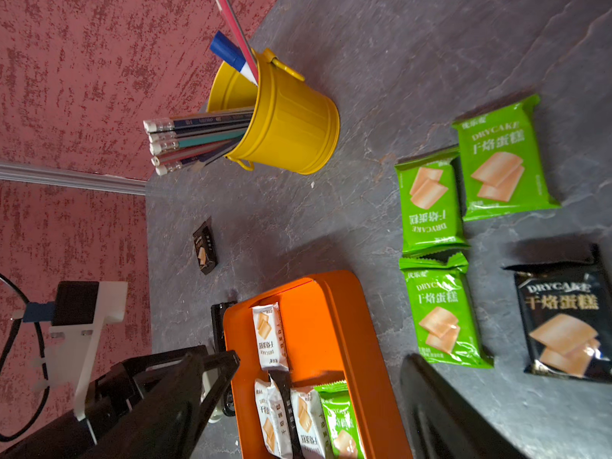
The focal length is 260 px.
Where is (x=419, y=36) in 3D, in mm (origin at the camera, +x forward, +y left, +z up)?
(238, -104, 166)

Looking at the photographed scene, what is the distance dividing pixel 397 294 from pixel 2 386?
84.3cm

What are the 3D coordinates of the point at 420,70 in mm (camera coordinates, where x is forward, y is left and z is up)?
(237, -104, 136)

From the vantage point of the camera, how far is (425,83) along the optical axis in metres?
0.23

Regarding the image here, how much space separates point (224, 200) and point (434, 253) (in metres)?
0.36

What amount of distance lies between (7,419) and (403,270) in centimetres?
86.0

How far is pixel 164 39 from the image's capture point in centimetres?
42.2

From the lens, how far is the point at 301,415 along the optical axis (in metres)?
0.30

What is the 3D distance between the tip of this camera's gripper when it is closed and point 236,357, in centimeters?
16.0

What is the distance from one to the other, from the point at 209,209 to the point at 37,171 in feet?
1.79

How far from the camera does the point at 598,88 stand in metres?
0.17

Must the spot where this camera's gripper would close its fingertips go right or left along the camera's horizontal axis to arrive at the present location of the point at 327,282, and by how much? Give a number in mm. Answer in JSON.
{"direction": "right", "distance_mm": 23}

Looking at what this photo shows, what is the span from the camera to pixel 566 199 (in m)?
0.17

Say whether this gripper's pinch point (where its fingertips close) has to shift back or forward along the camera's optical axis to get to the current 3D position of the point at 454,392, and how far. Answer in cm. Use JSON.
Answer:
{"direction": "back", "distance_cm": 2.2}

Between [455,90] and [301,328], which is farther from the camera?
[301,328]

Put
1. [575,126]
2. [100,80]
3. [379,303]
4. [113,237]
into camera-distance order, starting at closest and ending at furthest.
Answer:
[575,126] → [379,303] → [100,80] → [113,237]

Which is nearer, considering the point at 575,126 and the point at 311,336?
the point at 575,126

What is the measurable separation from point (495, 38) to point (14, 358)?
970 millimetres

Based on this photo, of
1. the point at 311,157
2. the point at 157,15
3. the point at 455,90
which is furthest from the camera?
the point at 157,15

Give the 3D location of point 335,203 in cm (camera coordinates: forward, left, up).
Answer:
(29.7, -3.3, 2.8)

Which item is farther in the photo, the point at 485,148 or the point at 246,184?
the point at 246,184

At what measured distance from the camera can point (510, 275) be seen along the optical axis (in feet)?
0.63

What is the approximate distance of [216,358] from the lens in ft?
0.71

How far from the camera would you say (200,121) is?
0.22 m

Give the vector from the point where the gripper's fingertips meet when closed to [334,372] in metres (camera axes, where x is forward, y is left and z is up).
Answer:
(0.192, -0.033, -0.098)

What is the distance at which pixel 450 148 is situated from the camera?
21.7cm

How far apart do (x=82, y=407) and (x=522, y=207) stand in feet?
1.07
